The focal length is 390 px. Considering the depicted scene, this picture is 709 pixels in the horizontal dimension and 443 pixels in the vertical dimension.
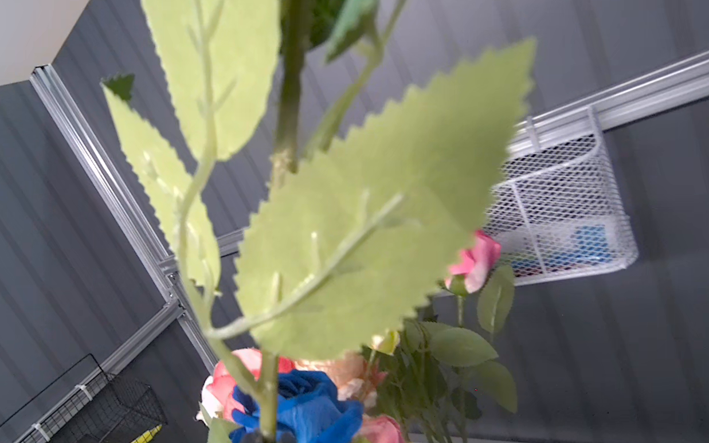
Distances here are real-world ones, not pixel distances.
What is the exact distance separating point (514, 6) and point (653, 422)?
51.9 centimetres

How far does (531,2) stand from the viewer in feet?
1.427

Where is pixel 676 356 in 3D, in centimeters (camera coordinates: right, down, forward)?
(36.6, 15.0, 53.8)

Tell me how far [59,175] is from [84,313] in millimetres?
282

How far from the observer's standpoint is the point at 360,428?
20.8 cm

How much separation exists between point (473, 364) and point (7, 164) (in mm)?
854

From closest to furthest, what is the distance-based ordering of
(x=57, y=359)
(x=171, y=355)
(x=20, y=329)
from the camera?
(x=20, y=329) < (x=57, y=359) < (x=171, y=355)

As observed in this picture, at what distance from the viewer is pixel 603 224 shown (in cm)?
40.4

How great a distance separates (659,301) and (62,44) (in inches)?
40.56

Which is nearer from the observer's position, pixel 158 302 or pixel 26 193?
pixel 26 193

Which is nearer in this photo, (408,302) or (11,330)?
(408,302)

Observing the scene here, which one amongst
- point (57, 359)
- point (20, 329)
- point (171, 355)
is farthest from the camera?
point (171, 355)

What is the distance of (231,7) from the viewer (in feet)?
0.211

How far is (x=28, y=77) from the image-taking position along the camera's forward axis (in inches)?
27.81

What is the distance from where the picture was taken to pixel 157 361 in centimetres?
79.8

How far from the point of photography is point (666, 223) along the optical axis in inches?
19.18

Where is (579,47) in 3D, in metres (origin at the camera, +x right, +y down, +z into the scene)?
(0.212, -0.158, 0.440)

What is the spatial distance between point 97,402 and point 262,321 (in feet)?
2.699

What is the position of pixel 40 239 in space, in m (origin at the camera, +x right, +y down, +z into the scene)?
(-0.621, 0.032, 0.655)

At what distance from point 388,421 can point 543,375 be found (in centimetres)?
47.9

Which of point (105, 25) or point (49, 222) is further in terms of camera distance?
point (49, 222)

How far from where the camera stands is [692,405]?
0.556 metres

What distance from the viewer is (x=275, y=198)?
2.74 inches
